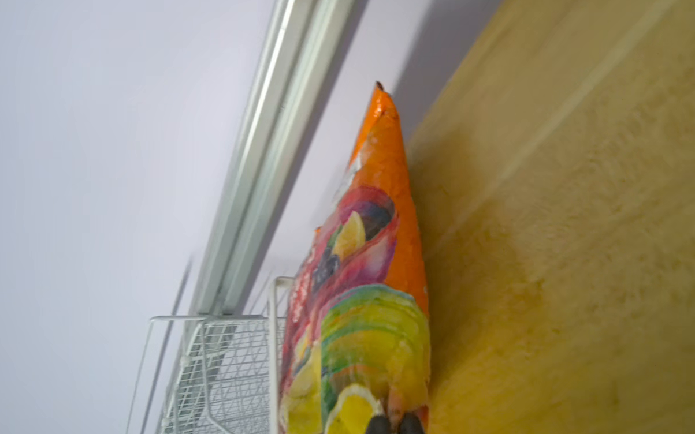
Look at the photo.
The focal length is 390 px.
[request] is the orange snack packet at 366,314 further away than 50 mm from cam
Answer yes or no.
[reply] yes
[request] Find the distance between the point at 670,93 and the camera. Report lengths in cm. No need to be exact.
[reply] 8 cm
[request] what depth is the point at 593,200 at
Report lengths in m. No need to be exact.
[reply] 0.10 m
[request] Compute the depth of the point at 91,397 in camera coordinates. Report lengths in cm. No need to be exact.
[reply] 46 cm
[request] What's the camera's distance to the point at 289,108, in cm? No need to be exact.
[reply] 22 cm
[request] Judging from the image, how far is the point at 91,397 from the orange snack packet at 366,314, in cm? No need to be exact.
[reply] 47 cm
